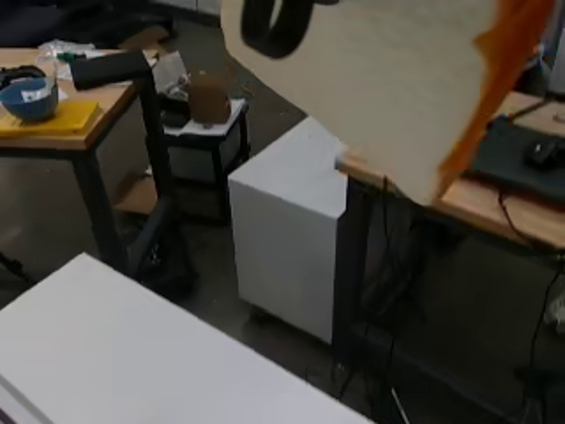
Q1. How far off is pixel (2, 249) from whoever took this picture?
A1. 7.1 feet

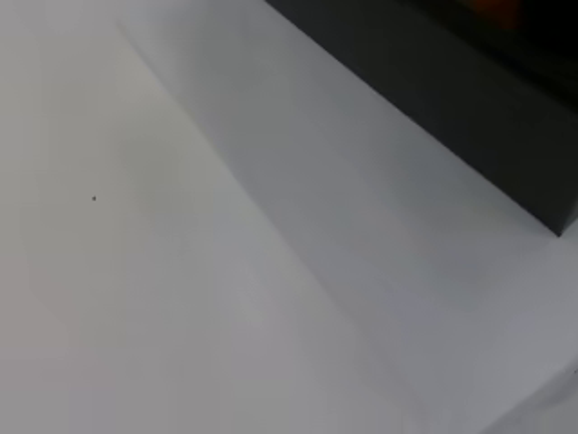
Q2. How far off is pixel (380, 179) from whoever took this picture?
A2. 1.0 feet

